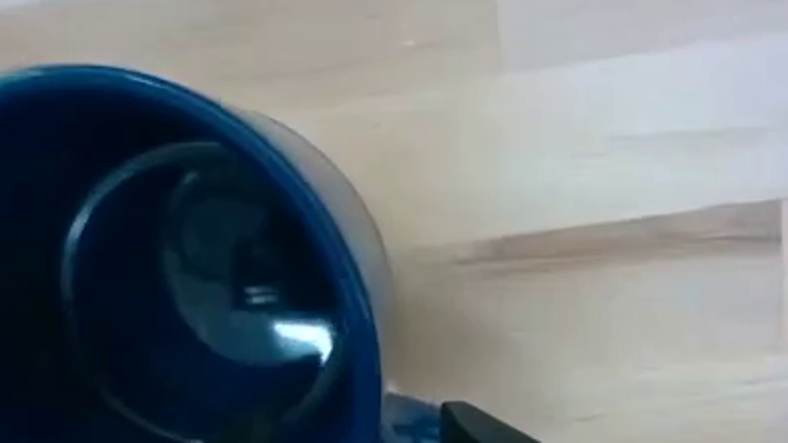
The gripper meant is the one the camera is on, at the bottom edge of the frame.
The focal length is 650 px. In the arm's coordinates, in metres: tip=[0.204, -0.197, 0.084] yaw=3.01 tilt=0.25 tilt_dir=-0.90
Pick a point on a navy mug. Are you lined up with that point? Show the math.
Navy mug: at (39, 311)
Going straight down, the gripper lands at: (380, 419)
Error right in the picture ≈ -0.100 m
Error up in the picture ≈ 0.007 m
Picture right, in the arm's axes = (cos(yaw), sin(yaw)) = (cos(3.01), sin(3.01)) = (-0.991, 0.131)
Picture up, in the arm's axes = (-sin(yaw), cos(yaw)) = (-0.131, -0.991)
Move = error right × picture right + error up × picture up = -0.100 × (-0.991, 0.131) + 0.007 × (-0.131, -0.991) = (0.098, -0.020) m
New position = tip + move = (0.204, -0.197) + (0.098, -0.020) = (0.302, -0.217) m
Length of the move = √(0.098² + (-0.020)²) = 0.100 m
Lined up (within 0.02 m)? 0.100 ≥ 0.02, so no
